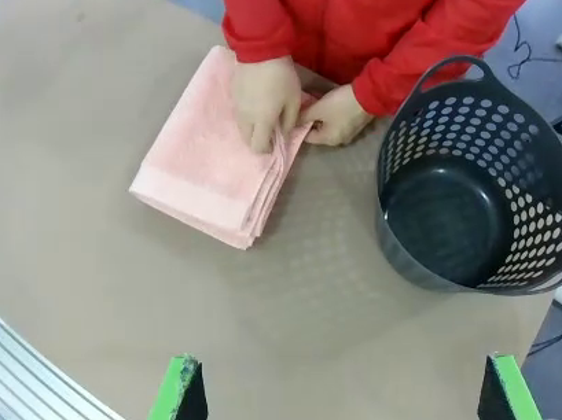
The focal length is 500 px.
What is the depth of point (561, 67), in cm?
184.9
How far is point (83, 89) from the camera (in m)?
0.748
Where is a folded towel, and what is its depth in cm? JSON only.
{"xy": [213, 155], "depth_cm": 66.0}
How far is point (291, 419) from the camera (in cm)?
65.4
